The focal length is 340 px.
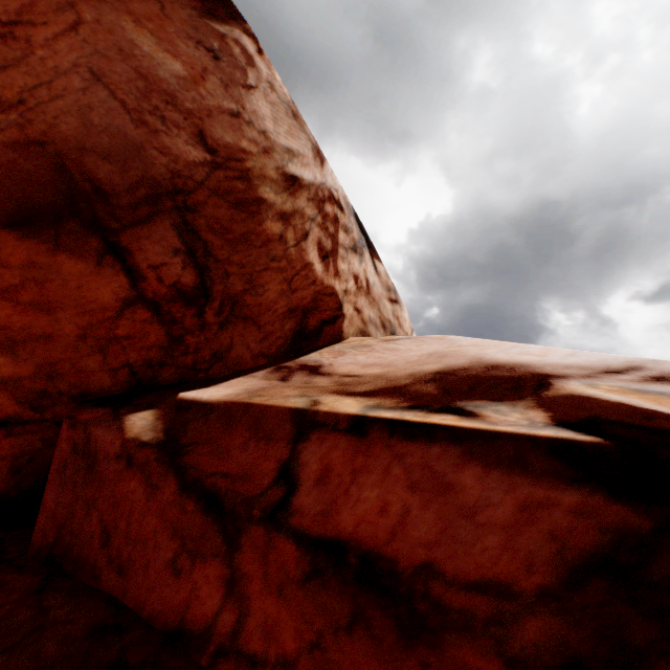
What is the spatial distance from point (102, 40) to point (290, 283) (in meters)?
4.74

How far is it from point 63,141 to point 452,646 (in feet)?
23.4

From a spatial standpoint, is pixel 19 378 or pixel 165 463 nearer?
pixel 165 463

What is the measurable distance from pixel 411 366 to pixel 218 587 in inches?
138

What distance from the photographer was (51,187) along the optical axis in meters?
4.68

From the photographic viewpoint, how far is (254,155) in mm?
6141

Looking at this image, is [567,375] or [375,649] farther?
[567,375]

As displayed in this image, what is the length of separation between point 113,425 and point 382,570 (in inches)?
156

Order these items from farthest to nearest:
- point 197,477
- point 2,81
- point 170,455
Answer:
1. point 2,81
2. point 170,455
3. point 197,477

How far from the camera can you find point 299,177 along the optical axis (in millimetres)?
6879

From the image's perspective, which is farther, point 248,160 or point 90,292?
point 248,160

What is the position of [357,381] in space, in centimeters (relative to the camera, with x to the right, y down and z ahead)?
(33, 69, 494)

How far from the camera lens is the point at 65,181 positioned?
4730 millimetres

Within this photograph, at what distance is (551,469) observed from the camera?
2.42 metres

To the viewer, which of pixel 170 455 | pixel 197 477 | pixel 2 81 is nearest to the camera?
pixel 197 477

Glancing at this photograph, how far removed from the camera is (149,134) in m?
5.07

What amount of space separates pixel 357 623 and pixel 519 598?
113 centimetres

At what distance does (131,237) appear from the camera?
5.02 meters

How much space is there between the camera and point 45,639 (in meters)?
2.90

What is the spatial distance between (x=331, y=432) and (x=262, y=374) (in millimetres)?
2729

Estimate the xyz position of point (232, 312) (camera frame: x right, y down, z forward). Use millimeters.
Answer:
(-1863, -411, 6113)

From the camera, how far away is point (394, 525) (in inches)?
106

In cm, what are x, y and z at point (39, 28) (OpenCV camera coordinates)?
(-446, -461, 505)
